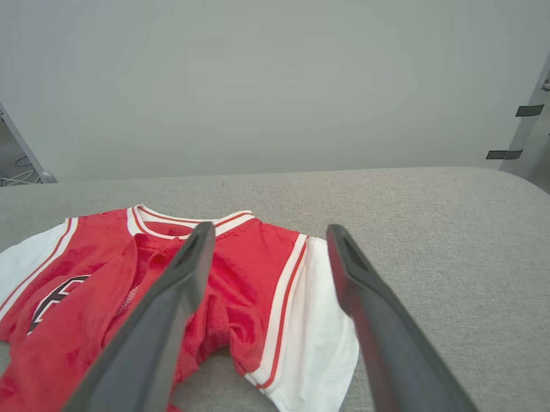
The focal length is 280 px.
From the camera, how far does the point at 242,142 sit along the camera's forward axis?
2.108ft

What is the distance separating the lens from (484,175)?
1.385 feet

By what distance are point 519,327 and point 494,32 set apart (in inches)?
19.01

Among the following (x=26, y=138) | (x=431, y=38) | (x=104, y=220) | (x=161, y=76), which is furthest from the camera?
(x=26, y=138)

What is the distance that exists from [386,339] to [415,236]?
27.7 centimetres

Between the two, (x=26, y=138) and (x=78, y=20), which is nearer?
(x=78, y=20)

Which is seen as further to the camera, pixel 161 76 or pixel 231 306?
pixel 161 76

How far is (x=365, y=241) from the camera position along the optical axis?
30.7 cm

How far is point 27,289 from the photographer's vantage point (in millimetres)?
253

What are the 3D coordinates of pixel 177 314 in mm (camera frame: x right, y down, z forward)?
(-25, 28, 72)

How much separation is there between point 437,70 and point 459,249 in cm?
37.4

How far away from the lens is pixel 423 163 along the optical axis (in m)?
0.626

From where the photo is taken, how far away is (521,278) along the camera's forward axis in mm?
264

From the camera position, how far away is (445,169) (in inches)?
17.67

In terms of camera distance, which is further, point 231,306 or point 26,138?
point 26,138

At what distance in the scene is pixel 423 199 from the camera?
36.7cm

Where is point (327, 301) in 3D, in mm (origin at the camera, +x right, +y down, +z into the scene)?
(41, 74, 217)

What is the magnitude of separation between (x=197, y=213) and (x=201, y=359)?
0.209m

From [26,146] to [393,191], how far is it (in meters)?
0.923

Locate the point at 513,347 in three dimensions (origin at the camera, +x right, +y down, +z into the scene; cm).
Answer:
(18.0, 10.7, 21.3)

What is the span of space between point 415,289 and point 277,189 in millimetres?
219

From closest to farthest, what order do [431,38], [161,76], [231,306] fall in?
[231,306] < [431,38] < [161,76]

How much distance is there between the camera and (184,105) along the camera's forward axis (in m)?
0.600
